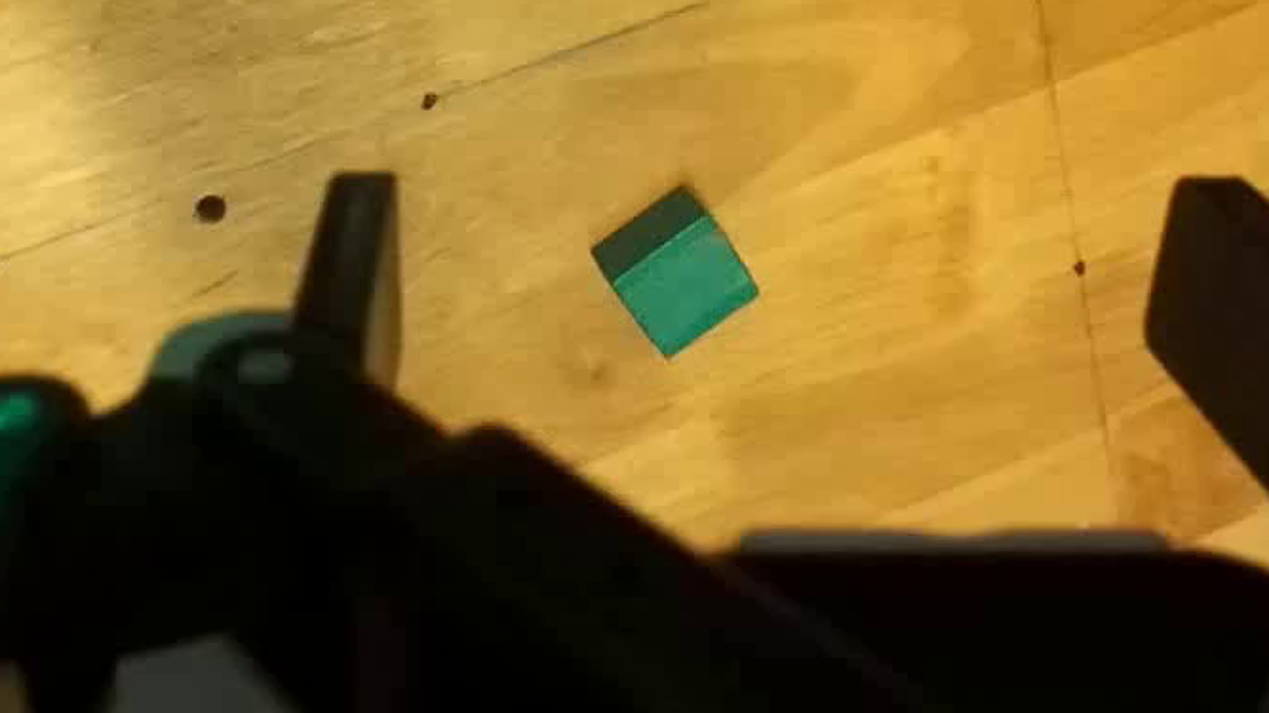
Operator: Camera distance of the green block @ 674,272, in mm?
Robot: 466 millimeters
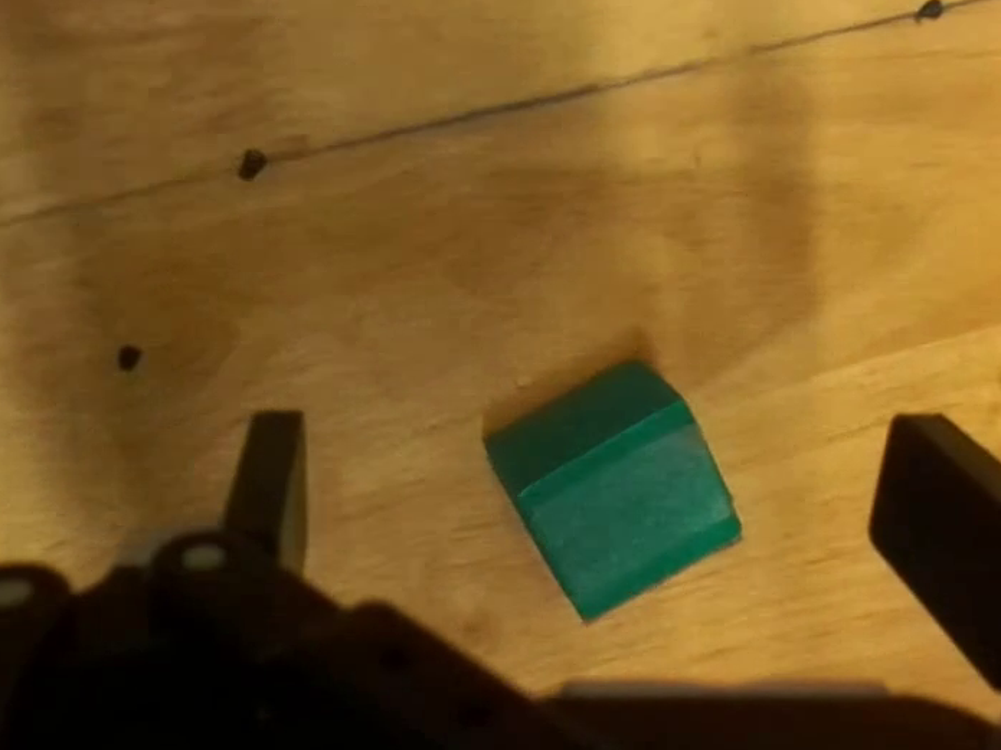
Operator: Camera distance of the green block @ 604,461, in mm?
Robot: 225 millimeters
